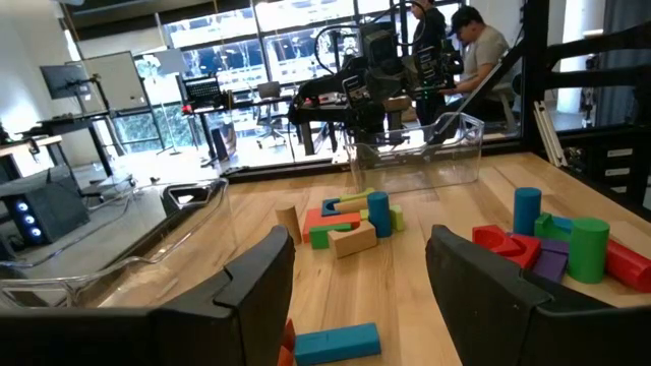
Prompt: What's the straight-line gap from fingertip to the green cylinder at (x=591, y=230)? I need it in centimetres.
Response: 30.0 cm.

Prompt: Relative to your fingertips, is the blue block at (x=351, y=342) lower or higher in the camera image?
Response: Lower.

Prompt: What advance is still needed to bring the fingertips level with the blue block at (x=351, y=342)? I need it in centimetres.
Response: 11.7 cm.

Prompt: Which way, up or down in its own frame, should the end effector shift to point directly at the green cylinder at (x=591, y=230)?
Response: Down.

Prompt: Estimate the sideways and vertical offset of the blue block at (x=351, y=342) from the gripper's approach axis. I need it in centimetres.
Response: Right: 0.8 cm and down: 16.1 cm.

